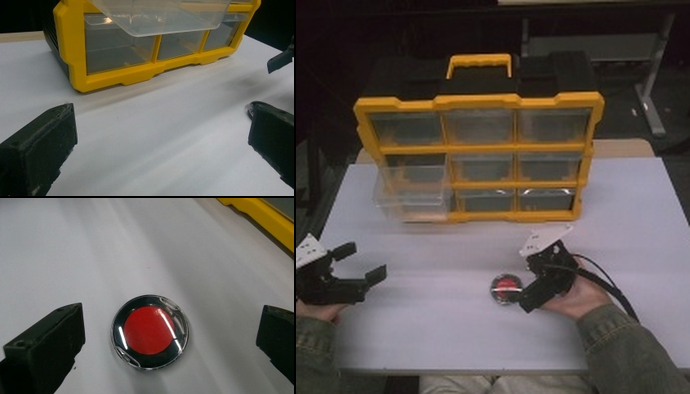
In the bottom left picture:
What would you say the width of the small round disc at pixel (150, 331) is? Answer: I'd say 6.2 cm.
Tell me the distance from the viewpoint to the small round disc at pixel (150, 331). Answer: It's about 14.4 cm away.
